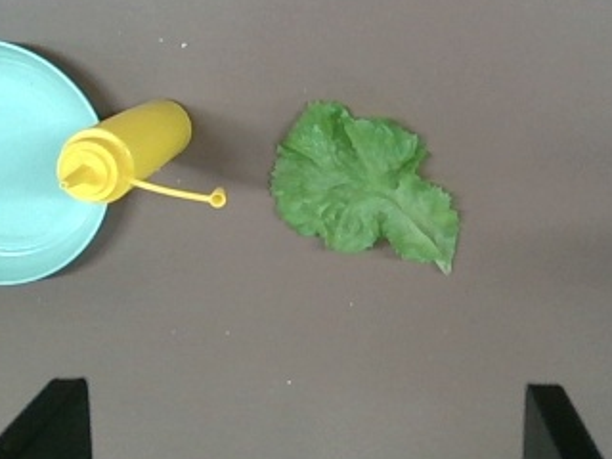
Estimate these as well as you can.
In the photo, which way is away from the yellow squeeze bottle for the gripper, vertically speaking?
down
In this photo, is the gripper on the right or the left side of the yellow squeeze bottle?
right
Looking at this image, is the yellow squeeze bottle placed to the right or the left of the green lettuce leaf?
left
